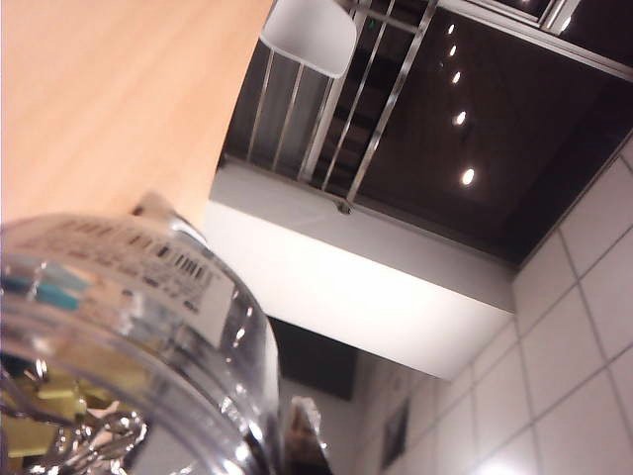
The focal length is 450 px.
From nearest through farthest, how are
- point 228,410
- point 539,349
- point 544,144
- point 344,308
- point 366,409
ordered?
point 228,410
point 539,349
point 544,144
point 344,308
point 366,409

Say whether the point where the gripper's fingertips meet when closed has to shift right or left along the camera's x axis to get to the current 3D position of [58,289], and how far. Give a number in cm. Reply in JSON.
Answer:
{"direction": "left", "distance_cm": 3.8}

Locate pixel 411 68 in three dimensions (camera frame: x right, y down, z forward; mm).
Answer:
(578, -1078, 2909)

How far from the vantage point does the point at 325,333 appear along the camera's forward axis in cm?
363.9

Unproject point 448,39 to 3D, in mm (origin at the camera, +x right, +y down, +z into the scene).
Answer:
(771, -1203, 2761)

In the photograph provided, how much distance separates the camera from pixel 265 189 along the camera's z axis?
3402mm

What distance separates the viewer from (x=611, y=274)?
2.343 meters

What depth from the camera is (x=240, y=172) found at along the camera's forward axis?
3468mm

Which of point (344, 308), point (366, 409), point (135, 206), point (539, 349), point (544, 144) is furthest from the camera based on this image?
point (366, 409)

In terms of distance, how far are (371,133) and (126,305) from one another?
3.253 m

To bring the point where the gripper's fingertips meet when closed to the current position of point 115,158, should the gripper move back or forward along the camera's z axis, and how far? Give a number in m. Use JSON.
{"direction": "forward", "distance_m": 0.244}

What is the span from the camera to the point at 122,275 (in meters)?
0.087

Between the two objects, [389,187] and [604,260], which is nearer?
[604,260]

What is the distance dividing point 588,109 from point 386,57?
4.279ft

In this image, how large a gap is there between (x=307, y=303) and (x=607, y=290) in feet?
6.521

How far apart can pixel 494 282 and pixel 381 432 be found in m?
2.070

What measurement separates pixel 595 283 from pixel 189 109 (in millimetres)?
2575

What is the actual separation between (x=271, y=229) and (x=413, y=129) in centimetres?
122.1

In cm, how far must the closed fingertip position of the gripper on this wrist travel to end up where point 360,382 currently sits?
523.9

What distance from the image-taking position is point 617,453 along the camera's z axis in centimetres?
192.3

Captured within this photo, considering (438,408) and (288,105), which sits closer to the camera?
(288,105)

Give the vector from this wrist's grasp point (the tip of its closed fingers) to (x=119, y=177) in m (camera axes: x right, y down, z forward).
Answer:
(-0.151, -0.083, 0.261)

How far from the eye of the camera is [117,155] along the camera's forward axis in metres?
0.340

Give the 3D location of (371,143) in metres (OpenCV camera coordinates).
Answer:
(0.355, -0.666, 3.249)

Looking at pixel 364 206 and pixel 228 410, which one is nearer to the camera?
pixel 228 410

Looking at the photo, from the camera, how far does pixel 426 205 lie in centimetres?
347.8

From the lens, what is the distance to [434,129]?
122.53 inches
